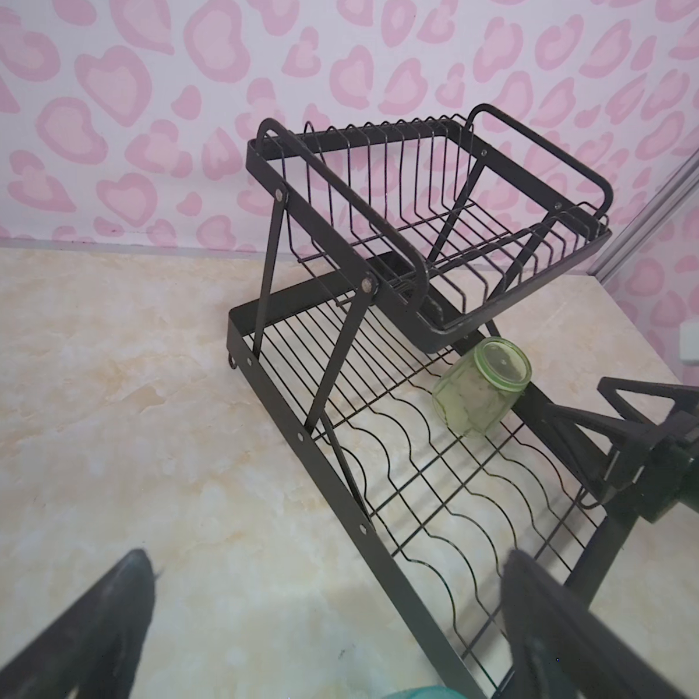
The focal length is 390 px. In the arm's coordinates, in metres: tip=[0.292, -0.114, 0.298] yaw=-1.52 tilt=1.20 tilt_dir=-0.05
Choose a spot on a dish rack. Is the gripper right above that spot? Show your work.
Dish rack: pixel (343, 345)
Where the gripper would land: (235, 668)
Gap right in the image ≈ 0.039 m
Gap up in the image ≈ 0.161 m
Image right, in the arm's axes = (cos(yaw), sin(yaw)) = (cos(-1.52), sin(-1.52)) = (0.051, -0.999)
Image up, in the arm's axes = (-sin(yaw), cos(yaw)) = (0.999, 0.051)
Move = gap right × image right + gap up × image up = 0.039 × (0.051, -0.999) + 0.161 × (0.999, 0.051) = (0.163, -0.031) m
New position = tip + move = (0.292, -0.114) + (0.163, -0.031) = (0.455, -0.145) m
Length of the move = √(0.163² + (-0.031)²) = 0.166 m
Lined up (within 0.02 m)? 0.166 ≥ 0.02, so no
